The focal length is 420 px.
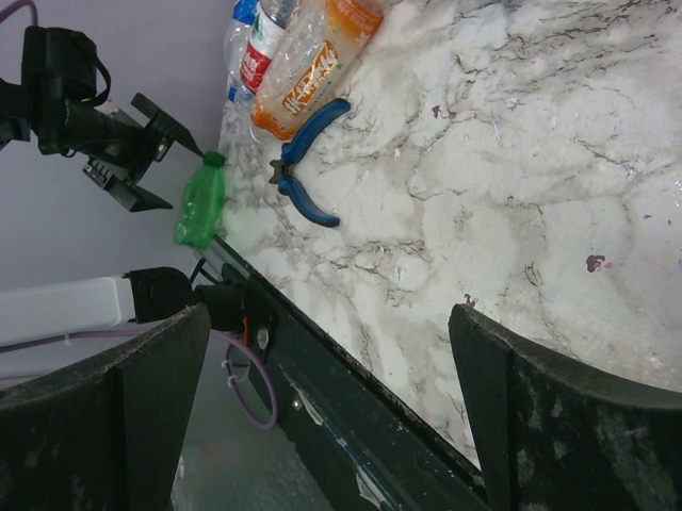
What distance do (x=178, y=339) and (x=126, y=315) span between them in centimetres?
39.7

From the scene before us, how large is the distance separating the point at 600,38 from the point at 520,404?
202 mm

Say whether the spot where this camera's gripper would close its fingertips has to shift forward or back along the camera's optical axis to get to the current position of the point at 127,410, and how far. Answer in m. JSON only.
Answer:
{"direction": "back", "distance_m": 0.056}

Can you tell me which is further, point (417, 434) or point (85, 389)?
point (417, 434)

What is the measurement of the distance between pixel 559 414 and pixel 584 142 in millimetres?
182

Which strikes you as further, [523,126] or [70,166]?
[70,166]

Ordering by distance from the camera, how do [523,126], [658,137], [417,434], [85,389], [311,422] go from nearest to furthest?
[85,389], [658,137], [523,126], [417,434], [311,422]

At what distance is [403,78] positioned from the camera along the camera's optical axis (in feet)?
1.069

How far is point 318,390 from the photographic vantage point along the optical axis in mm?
412

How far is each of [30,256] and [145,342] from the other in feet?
2.386

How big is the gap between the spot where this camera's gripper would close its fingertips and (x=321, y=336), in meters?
0.274

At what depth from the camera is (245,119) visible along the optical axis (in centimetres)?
61.4

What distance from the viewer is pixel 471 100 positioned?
0.269 m

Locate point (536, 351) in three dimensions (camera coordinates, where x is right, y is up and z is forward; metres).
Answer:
(0.044, -0.022, 0.096)

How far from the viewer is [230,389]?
23.86 inches

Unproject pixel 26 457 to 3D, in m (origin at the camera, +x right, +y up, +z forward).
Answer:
(-0.050, -0.031, 0.064)

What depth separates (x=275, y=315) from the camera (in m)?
0.496

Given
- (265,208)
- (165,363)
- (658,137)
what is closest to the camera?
(165,363)

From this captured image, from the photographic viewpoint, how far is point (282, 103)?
418 millimetres

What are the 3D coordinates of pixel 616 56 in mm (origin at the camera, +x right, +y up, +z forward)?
(130, 97, 198)

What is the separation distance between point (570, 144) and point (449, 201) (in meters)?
0.084

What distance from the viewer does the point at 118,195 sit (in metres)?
0.578

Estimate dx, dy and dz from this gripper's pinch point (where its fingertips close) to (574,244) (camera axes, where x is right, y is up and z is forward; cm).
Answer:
(12.3, 2.7, 6.1)

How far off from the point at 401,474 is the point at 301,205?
0.255 m

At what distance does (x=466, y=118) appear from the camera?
272 millimetres

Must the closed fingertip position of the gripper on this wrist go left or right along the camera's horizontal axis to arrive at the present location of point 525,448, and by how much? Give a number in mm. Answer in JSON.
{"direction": "right", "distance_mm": 44}
